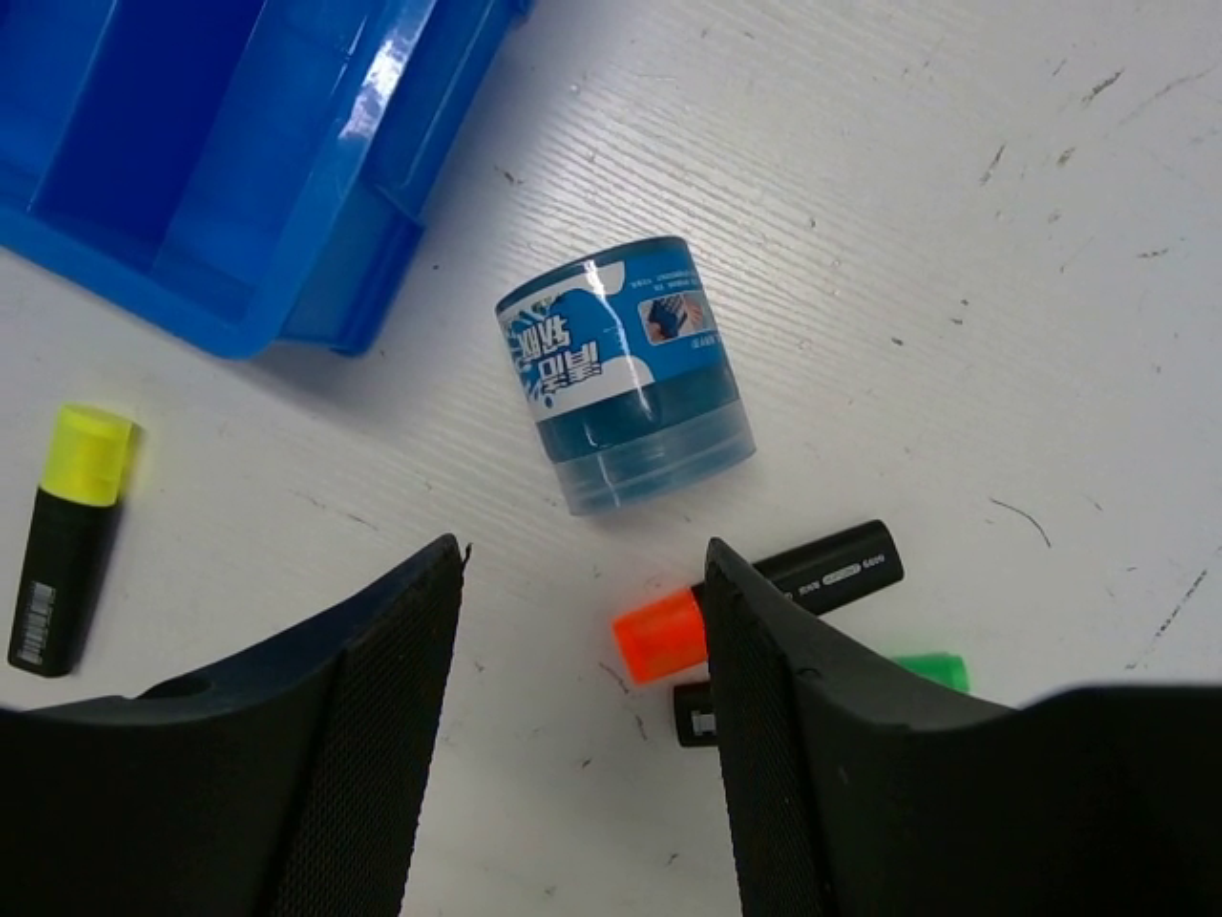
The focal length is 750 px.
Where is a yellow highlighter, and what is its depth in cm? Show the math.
Location: (79, 497)
Opposite edges: (39, 673), (98, 410)
Span in the image = sqrt((98 - 39)^2 + (673 - 410)^2) = 270 px
Actual span: about 10.5 cm
Distance = focal length * actual span / span in the image = 750 * 10.5 / 270 = 29.2 cm
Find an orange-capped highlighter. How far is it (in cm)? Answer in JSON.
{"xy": [825, 574], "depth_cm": 26.3}
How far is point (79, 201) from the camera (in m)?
0.23
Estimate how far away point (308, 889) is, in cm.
7.7
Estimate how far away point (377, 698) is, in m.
0.10
